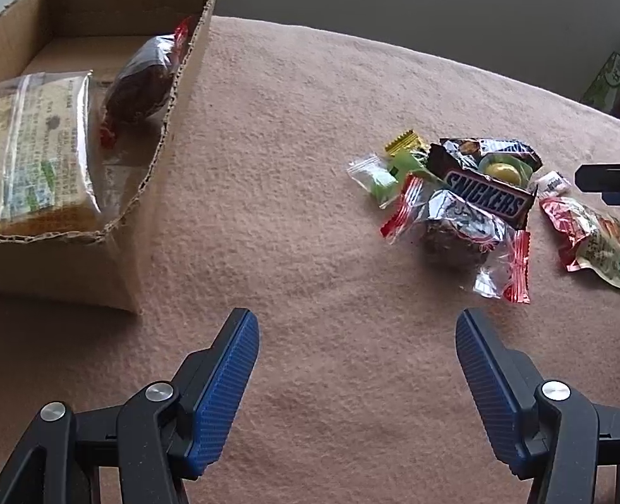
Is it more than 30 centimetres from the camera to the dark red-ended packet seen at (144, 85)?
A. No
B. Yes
A.
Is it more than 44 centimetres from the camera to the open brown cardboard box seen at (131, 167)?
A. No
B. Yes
A.
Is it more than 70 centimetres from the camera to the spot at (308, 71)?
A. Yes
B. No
B.
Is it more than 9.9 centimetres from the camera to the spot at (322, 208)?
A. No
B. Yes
B.
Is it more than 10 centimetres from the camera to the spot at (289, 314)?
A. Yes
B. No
A.
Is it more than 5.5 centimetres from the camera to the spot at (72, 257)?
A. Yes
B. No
A.
